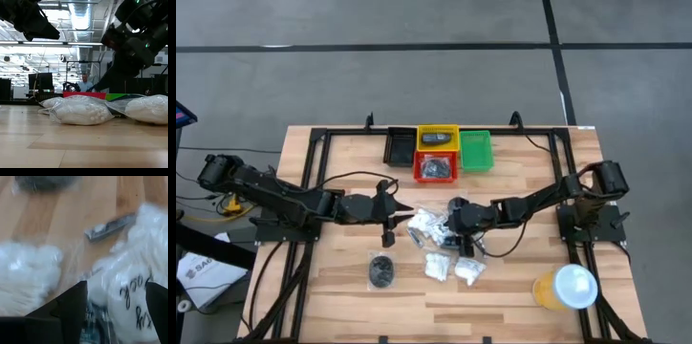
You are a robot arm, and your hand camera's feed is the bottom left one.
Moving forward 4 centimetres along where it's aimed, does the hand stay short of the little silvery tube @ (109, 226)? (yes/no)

yes

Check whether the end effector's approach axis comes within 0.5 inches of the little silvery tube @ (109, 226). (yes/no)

no

